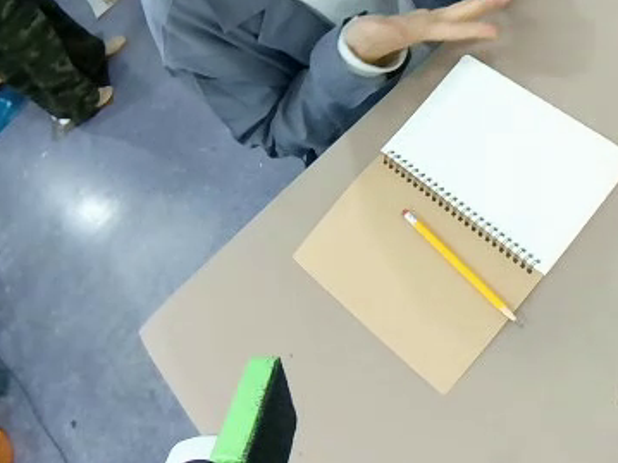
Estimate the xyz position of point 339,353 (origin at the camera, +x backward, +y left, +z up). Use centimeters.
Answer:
(-58.5, -2.8, -11.6)

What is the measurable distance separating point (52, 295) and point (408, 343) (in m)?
1.655

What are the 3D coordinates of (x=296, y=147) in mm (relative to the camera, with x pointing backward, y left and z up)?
(-752, 15, 102)

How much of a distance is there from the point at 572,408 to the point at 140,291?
1.491 m

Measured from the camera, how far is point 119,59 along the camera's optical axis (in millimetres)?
2139

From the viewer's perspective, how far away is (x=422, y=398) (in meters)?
0.541

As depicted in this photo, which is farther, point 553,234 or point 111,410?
point 111,410

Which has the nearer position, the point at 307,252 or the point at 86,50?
the point at 307,252

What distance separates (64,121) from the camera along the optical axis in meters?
2.131

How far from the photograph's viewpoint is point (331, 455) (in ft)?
1.835

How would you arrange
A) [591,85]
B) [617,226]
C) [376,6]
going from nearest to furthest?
1. [617,226]
2. [591,85]
3. [376,6]

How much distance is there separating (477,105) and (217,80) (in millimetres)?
290

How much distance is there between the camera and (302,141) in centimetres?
73.6

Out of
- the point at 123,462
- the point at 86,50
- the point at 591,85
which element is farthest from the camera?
the point at 86,50

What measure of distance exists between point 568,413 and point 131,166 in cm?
170.5

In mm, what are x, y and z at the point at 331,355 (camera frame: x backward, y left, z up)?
(-588, -19, -118)

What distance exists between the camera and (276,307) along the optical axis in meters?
0.625

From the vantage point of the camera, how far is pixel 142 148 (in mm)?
1960

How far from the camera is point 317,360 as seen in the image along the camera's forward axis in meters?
0.591

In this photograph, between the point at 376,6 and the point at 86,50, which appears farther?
the point at 86,50

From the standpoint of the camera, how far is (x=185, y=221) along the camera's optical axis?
180.6 cm

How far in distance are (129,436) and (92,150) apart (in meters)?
0.954

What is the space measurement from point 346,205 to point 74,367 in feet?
4.848
